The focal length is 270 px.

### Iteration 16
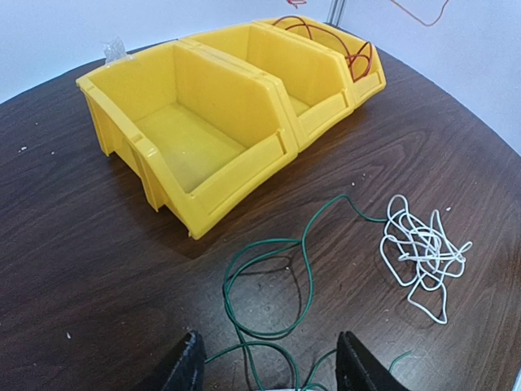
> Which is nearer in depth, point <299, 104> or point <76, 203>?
Of point <76, 203> and point <299, 104>, the one nearer the lens is point <76, 203>.
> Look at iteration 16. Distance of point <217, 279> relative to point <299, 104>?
Measured in 3D, the distance from point <299, 104> to point <217, 279> is 243 millimetres.
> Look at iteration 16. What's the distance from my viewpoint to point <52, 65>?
The depth of point <52, 65> is 335 millimetres.

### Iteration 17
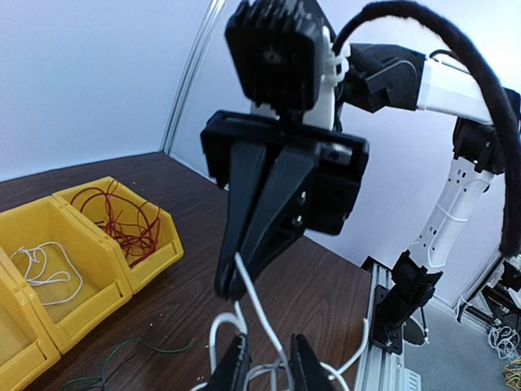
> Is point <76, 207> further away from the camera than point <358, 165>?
Yes
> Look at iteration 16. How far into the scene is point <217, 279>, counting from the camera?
Point <217, 279> sits 190 millimetres from the camera.
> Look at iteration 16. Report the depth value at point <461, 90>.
Relative to the camera, point <461, 90> sits at a depth of 494 millimetres.
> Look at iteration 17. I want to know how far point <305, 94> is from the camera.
The z-distance from the camera to point <305, 94> is 110 millimetres.
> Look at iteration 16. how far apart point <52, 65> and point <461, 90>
The Euclidean distance from point <52, 65> to point <461, 90> measures 842 millimetres.
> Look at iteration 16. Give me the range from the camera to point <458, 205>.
Point <458, 205> sits 275 millimetres from the camera.
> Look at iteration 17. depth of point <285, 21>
Point <285, 21> has a depth from the camera of 77 millimetres.
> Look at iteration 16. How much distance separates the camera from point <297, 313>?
Point <297, 313> is at a depth of 184 millimetres.
